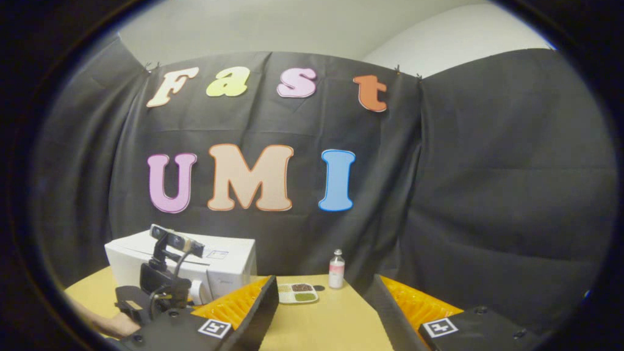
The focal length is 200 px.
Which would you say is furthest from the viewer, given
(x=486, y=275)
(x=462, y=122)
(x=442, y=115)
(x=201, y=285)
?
(x=442, y=115)

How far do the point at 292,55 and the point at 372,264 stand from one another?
1.570m

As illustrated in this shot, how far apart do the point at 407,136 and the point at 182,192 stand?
4.000 feet

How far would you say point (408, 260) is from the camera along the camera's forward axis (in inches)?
33.88

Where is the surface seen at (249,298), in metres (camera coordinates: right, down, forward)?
(-0.044, 0.089, 0.102)

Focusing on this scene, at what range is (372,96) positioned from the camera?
3.570 ft

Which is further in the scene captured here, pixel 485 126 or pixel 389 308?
pixel 485 126

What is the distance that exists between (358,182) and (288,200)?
35.8 centimetres

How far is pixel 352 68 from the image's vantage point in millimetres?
1153

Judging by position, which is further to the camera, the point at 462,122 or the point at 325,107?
the point at 325,107

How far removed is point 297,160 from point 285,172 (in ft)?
0.290

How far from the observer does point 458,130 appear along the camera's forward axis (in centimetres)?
76.2

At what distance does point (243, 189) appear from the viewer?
874 millimetres

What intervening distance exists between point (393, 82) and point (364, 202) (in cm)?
97.0

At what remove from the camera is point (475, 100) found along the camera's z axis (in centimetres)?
66.6

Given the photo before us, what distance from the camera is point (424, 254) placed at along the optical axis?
0.769 meters

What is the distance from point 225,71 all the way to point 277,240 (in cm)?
114.5

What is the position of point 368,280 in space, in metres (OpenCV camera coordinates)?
(0.299, 0.636, 0.892)

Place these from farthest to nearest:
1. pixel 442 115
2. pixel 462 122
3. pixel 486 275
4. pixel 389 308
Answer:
pixel 442 115 → pixel 462 122 → pixel 486 275 → pixel 389 308

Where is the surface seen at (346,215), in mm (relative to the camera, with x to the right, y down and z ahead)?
(169, 221, 934)

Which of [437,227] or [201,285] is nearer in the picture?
[201,285]

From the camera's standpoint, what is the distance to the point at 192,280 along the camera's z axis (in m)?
0.322

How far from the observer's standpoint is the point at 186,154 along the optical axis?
83.2cm
